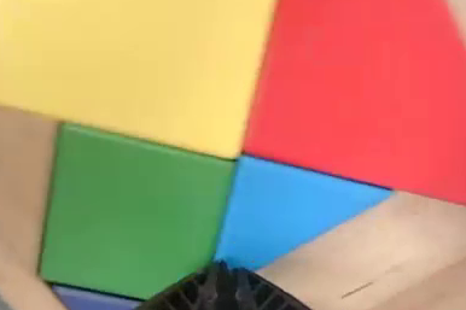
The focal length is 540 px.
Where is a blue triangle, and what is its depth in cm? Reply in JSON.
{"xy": [283, 206], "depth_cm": 11.9}
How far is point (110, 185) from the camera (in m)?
0.11
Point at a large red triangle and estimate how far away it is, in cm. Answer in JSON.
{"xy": [371, 93], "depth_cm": 10.9}
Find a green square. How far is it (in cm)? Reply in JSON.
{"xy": [135, 206], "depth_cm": 11.5}
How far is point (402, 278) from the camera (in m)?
0.13
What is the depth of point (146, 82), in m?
0.11
